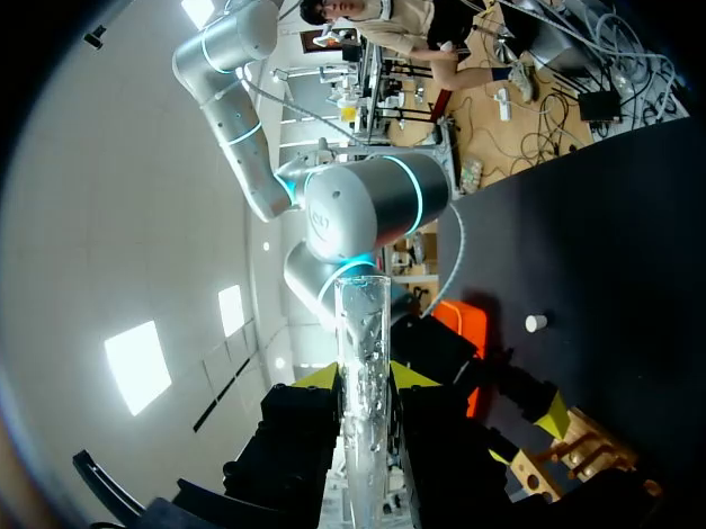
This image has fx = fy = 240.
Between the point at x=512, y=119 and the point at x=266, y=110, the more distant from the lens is the point at x=266, y=110.
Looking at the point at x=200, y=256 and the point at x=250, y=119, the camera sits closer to the point at x=250, y=119.
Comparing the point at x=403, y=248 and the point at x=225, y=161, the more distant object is the point at x=403, y=248.
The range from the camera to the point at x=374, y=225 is 0.22 m.
